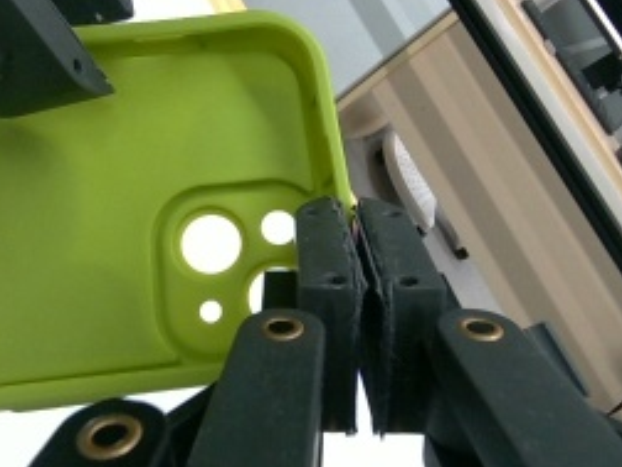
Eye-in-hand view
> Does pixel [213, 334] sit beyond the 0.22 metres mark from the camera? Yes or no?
no
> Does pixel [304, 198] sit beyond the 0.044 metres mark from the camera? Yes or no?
yes
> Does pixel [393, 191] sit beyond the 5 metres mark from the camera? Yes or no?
no
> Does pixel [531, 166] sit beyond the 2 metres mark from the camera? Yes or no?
no
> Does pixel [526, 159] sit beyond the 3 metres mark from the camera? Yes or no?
no
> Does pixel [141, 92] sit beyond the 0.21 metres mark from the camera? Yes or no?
no
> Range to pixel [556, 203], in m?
1.33 metres
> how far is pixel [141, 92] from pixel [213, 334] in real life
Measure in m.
0.05 metres
